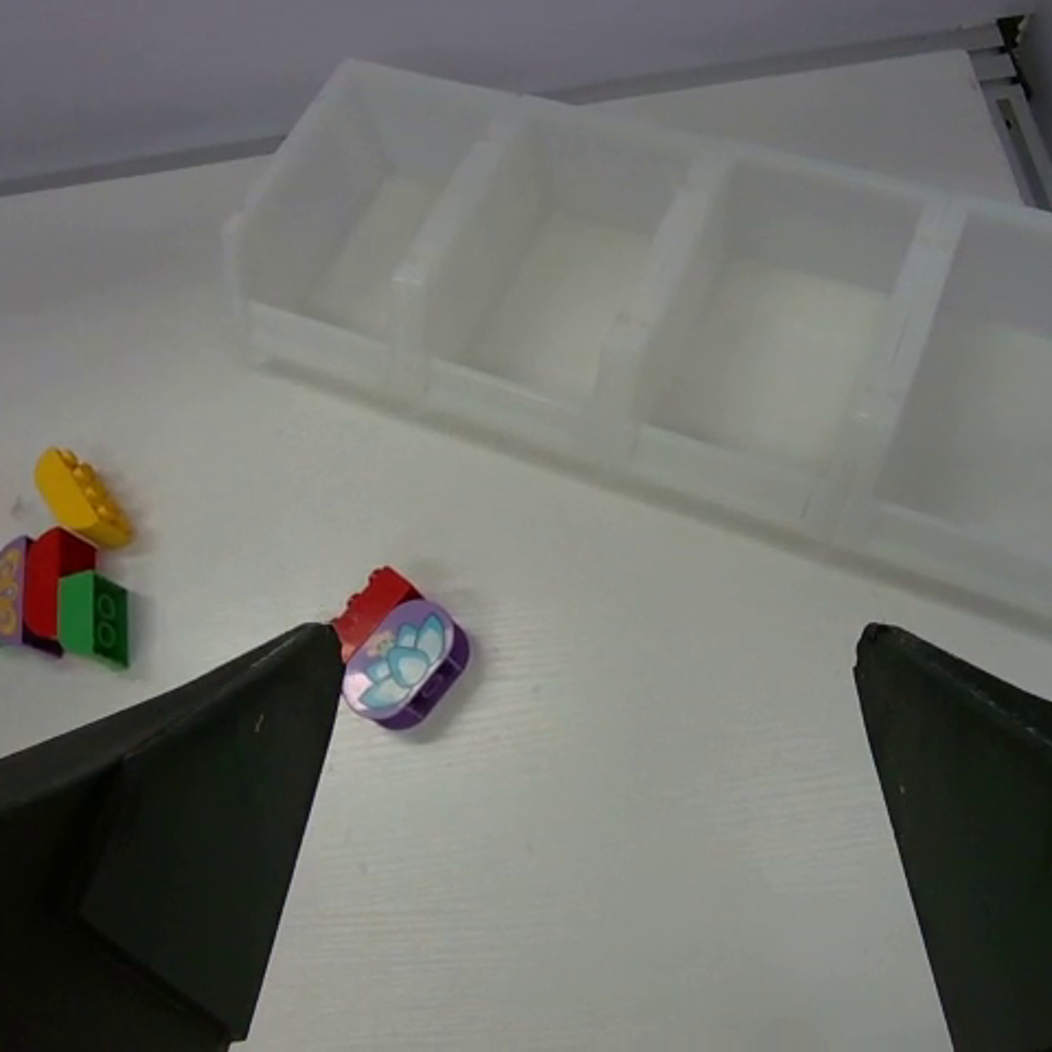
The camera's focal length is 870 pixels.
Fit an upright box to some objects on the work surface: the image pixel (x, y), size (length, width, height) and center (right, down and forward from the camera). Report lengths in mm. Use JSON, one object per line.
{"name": "green toy block", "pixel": [90, 610], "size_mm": [45, 21, 30], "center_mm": [-226, 51, 471]}
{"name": "red toy block", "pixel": [58, 553], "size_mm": [60, 21, 31], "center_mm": [-250, 36, 483]}
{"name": "yellow toy block", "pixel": [75, 494], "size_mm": [60, 28, 32], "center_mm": [-246, -12, 502]}

